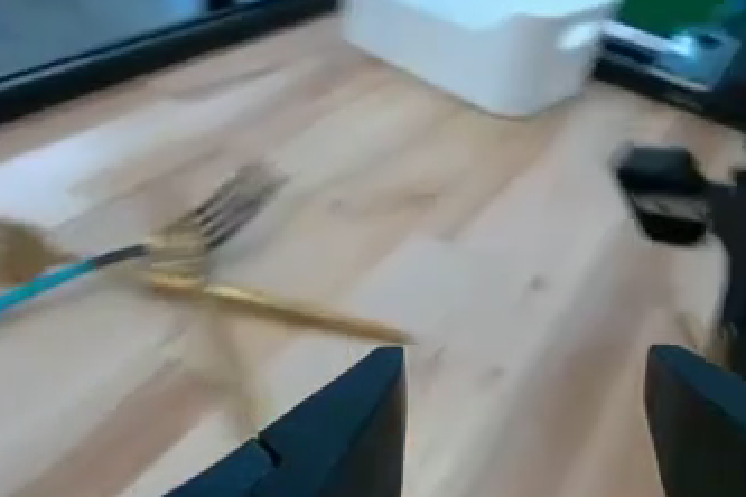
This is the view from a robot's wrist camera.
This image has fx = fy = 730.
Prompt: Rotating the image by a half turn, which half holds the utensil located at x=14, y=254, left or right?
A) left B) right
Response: B) right

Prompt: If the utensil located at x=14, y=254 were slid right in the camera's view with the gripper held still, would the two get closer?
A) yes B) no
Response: A) yes

